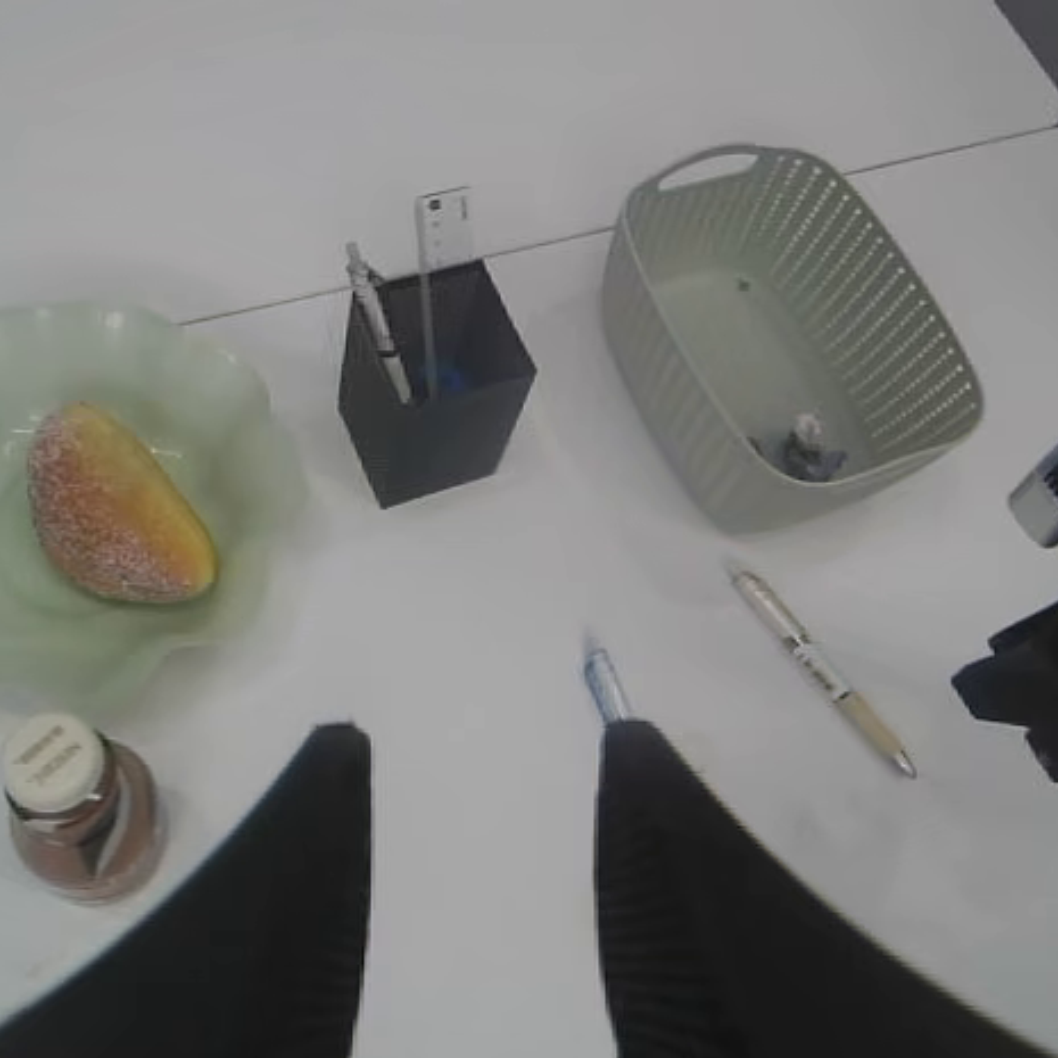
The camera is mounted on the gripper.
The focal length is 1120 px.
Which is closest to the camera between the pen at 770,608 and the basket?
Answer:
The pen.
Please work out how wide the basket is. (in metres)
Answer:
Approximately 0.178 meters.
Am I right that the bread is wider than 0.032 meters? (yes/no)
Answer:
Yes.
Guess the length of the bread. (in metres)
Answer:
Approximately 0.108 meters.
